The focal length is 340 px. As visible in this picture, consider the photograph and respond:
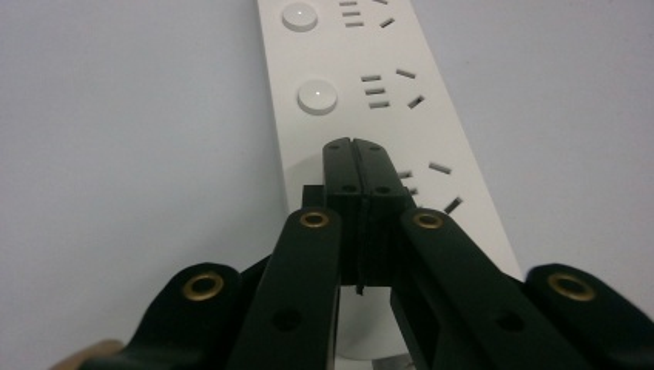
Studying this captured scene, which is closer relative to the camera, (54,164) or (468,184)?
(468,184)

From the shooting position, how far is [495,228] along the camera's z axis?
110mm

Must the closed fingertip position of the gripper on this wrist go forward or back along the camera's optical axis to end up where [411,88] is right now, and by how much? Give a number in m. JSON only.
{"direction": "forward", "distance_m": 0.022}

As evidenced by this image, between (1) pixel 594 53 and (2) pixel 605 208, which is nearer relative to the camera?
(2) pixel 605 208

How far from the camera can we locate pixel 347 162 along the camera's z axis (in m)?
0.095

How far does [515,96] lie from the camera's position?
0.174 metres

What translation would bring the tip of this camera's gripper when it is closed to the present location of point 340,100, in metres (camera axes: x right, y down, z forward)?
(-0.005, -0.035, 0.018)

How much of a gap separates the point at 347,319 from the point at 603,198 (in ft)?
0.459

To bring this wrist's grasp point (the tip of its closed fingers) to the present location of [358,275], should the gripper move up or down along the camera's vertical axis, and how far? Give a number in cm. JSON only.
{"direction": "down", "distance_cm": 2.1}

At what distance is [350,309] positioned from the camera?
0.287 feet

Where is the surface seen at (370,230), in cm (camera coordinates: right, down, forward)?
(1.1, 1.1, 8.2)

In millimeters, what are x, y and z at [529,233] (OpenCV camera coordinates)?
(87, 21, 142)

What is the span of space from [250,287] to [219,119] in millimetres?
112

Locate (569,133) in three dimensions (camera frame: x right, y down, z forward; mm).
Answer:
(121, -26, 166)

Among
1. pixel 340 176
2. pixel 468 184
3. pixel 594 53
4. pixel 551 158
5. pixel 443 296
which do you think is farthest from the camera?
pixel 594 53

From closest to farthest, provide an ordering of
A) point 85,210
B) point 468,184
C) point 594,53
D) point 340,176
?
1. point 340,176
2. point 468,184
3. point 85,210
4. point 594,53

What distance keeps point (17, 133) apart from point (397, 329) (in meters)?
0.183

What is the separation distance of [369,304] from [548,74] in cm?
17.1

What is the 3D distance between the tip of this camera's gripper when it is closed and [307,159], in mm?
19

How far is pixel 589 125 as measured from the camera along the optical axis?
168mm

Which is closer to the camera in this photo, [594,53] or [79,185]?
[79,185]

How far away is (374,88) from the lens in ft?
0.436

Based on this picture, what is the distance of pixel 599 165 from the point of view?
0.158 metres

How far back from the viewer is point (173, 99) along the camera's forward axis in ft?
0.537

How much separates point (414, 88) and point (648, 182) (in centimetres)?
12.3

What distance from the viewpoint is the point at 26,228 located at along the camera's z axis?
0.438 feet

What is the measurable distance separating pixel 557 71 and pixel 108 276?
0.239 m
